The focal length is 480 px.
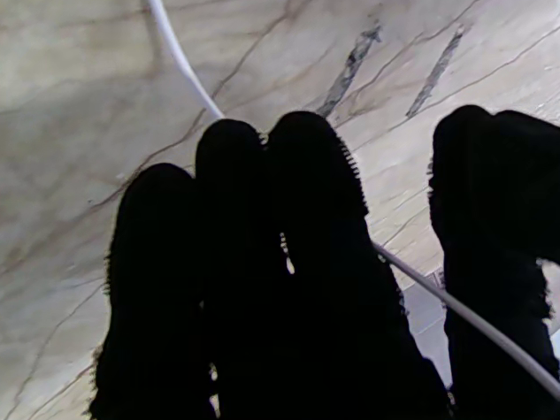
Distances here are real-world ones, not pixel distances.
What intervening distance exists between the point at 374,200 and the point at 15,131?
0.604 feet

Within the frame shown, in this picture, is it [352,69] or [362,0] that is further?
[352,69]

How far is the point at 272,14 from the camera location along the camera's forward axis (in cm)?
13.3

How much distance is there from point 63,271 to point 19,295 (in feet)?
0.046

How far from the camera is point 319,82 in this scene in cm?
16.6

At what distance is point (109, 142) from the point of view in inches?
5.65

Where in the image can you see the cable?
[476,325]

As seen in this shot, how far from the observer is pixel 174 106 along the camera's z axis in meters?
0.144

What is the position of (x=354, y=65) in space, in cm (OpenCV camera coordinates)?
(2.7, -5.2, 16.8)

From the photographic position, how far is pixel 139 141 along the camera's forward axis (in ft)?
0.486

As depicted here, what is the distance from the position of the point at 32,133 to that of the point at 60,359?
126 mm

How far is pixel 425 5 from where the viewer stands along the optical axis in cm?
16.1

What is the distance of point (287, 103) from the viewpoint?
0.548 ft

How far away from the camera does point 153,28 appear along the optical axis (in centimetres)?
12.1

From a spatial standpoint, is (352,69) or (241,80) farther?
(352,69)

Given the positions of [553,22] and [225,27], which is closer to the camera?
[225,27]

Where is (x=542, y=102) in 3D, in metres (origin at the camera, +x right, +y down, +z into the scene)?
(0.178, -0.073, 0.296)

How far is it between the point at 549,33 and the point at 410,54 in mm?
106
